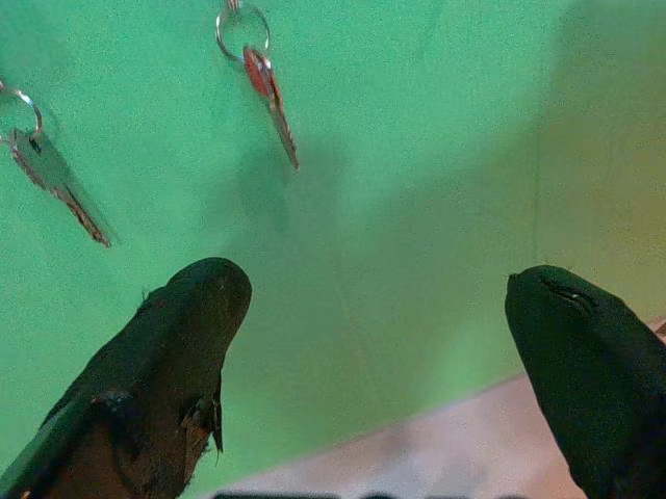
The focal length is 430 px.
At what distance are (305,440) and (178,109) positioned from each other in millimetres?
230

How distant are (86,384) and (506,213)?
0.21 metres

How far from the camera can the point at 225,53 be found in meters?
0.15

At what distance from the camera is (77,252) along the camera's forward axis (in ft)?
0.58

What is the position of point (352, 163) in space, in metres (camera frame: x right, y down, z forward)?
(0.007, -0.037, 0.185)

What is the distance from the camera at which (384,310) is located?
9.41 inches

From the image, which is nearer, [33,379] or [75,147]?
[75,147]

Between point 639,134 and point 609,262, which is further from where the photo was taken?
point 609,262

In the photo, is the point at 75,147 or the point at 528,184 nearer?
the point at 75,147

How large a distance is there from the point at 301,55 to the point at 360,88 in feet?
0.09

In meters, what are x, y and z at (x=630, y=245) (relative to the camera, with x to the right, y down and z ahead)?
(0.181, -0.002, 0.260)

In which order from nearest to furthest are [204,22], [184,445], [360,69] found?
[184,445] < [204,22] < [360,69]

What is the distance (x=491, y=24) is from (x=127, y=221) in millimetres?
167

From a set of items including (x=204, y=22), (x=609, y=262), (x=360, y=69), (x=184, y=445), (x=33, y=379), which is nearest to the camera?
(x=184, y=445)

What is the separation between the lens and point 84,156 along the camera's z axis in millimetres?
157

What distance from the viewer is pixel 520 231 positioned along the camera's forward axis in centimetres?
23.2

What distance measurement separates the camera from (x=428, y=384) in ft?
0.95

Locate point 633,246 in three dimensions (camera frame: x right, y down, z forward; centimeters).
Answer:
(18.4, -0.1, 26.2)

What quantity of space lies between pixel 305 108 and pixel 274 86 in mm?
15

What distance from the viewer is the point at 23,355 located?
0.646 ft

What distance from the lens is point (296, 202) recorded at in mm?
189

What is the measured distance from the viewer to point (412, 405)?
29.9 cm

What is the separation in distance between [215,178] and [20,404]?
6.27 inches
